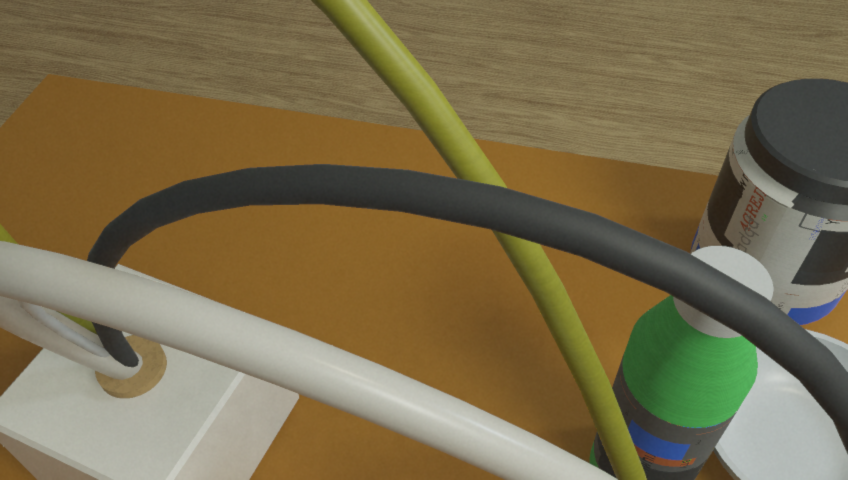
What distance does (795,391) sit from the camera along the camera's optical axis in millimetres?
395

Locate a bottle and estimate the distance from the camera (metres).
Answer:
(684, 377), 0.275 metres

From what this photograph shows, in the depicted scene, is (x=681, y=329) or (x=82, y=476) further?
(x=82, y=476)

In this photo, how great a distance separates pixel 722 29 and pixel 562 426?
1.491m

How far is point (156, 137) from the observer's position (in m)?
0.539

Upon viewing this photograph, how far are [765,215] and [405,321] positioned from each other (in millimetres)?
197

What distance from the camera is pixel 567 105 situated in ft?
4.910

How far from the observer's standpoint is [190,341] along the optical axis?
175 millimetres

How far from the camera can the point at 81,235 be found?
1.576ft

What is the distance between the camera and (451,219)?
150 mm

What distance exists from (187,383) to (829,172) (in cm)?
30.1

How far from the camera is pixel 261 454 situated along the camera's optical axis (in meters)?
0.378

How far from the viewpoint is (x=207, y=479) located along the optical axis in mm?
331

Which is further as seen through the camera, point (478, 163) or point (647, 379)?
point (647, 379)

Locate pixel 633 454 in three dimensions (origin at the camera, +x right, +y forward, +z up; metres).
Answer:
(0.066, 0.238, -0.067)

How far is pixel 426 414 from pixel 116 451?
18.3 centimetres

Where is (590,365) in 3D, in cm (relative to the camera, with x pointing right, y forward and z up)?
(4.7, 21.7, -3.6)

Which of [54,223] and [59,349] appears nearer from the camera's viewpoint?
[59,349]
